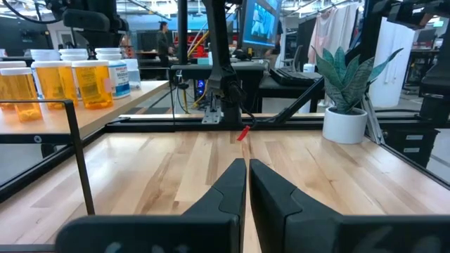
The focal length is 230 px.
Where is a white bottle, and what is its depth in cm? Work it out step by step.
Pixel: (110, 55)
Edge pixels: (106, 48), (125, 96)
Size in pixels = √((125 − 106)² + (96 − 48)²) = 52 px
True size ≈ 9.1 cm
Depth = focal length × true size ÷ size in pixels = 230 × 9.1 ÷ 52 = 40.2 cm
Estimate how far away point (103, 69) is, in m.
0.334
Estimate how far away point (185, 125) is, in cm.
65.7
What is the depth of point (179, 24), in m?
1.077
